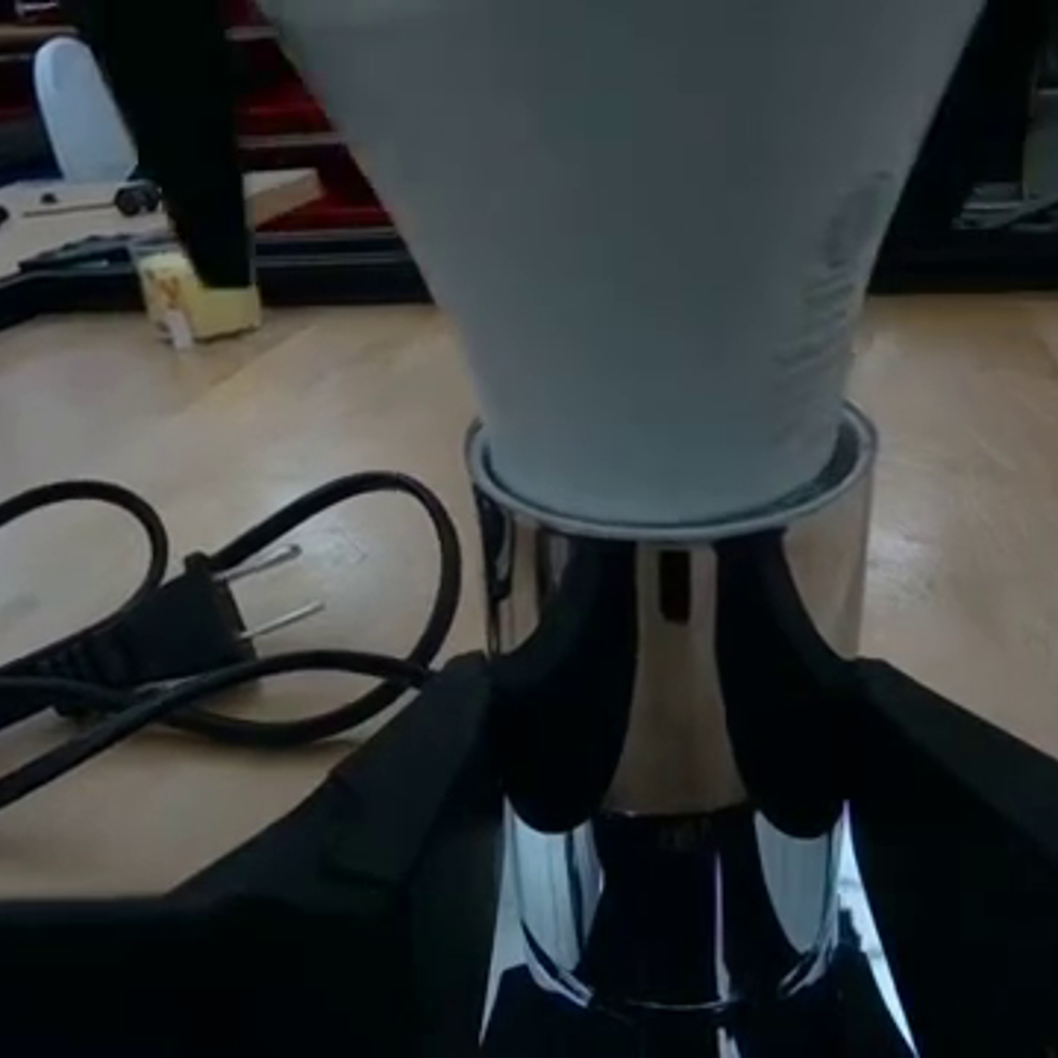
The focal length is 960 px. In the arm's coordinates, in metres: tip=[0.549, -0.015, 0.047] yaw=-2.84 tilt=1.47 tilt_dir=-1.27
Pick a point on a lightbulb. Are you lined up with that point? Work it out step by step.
Lightbulb: at (633, 157)
Where the gripper would land, going straight down: (686, 985)
Error right in the image ~ -0.004 m
Error up in the image ~ -0.026 m (measured in the arm's xy plane; from this camera angle, the point appears above the landing spot)
Image right, in the arm's axes = (cos(yaw), sin(yaw)) = (cos(-2.84), sin(-2.84)) = (-0.955, -0.297)
Image up, in the arm's axes = (-sin(yaw), cos(yaw)) = (0.297, -0.955)
Move = error right * image right + error up * image up = -0.004 * (-0.955, -0.297) + (-0.026) * (0.297, -0.955) = (-0.004, 0.026) m
Goal = tip + move = (0.549, -0.015) + (-0.004, 0.026) = (0.545, 0.011) m
Distance to move = sqrt((-0.004)**2 + 0.026**2) = 0.026 m
Lined up (within 0.02 m)? 0.026 >= 0.02, so no
